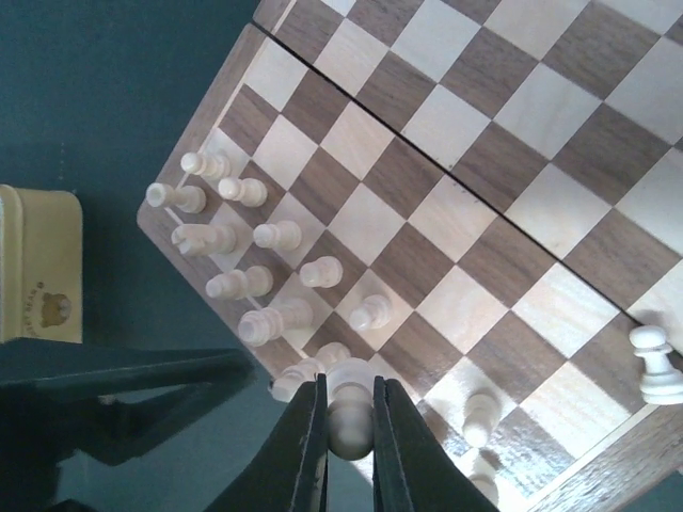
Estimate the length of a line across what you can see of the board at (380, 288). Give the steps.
Actual size ≈ 26.3 cm
Edges: (186, 134), (594, 458)
Size in pixels = √((594 − 186)² + (458 − 134)²) = 521 px
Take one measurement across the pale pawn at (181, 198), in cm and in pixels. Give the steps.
Actual size ≈ 3.2 cm
Edges: (145, 195), (205, 200)
Size in pixels = √((205 − 145)² + (200 − 195)²) = 60 px
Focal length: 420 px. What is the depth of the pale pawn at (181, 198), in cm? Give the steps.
Distance from the camera = focal length × actual size / size in pixels = 420 × 3.2 / 60 = 22.4 cm
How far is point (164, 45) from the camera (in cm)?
28.6
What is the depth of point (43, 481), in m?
0.15
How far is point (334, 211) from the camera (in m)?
0.21
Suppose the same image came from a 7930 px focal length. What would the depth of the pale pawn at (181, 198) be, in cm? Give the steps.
Distance from the camera = focal length × actual size / size in pixels = 7930 × 3.2 / 60 = 422.9 cm
